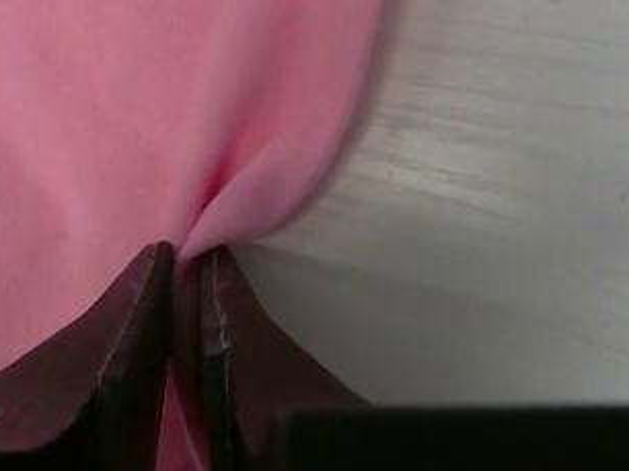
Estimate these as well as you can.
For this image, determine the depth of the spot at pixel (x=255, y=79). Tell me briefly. 0.14m from the camera.
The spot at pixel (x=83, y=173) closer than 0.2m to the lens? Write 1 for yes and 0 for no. 1
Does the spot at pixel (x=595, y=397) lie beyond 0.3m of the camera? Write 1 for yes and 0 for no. 0
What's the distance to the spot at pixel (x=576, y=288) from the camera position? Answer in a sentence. The spot at pixel (x=576, y=288) sits about 0.13m away.
